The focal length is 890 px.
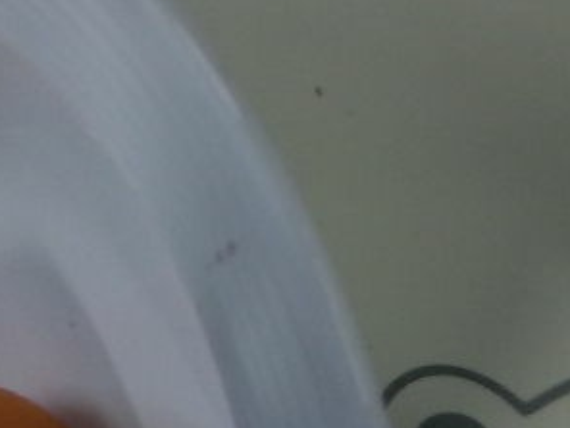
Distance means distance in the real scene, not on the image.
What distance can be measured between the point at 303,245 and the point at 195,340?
0.208 ft

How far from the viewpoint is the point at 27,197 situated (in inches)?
7.87

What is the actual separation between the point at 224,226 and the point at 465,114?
0.182 feet

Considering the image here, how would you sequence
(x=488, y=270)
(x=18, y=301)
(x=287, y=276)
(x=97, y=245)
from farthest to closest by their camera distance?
(x=18, y=301), (x=97, y=245), (x=488, y=270), (x=287, y=276)

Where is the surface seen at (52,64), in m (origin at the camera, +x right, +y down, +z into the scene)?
(-0.041, -0.026, 0.154)

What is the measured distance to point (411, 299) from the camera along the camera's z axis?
172mm

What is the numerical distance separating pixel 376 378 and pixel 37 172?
0.280ft

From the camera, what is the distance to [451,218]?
164 mm

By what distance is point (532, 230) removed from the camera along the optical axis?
0.158 meters

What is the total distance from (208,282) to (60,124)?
68mm

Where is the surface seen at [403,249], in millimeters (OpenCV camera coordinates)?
(22, 7, 170)

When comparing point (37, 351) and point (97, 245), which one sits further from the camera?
point (37, 351)

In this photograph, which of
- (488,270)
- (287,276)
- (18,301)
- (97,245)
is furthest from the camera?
(18,301)

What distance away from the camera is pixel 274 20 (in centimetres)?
16.8

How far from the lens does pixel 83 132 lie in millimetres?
173

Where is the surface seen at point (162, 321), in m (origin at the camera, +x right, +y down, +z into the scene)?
(-0.025, 0.022, 0.185)

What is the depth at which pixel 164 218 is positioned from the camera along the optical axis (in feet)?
0.425

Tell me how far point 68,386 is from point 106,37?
0.104 meters

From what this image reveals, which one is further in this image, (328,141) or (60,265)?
(60,265)

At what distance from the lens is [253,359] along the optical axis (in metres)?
0.124

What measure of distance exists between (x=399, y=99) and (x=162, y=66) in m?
0.048

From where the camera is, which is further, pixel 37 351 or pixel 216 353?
pixel 37 351

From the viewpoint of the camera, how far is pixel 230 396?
0.130m
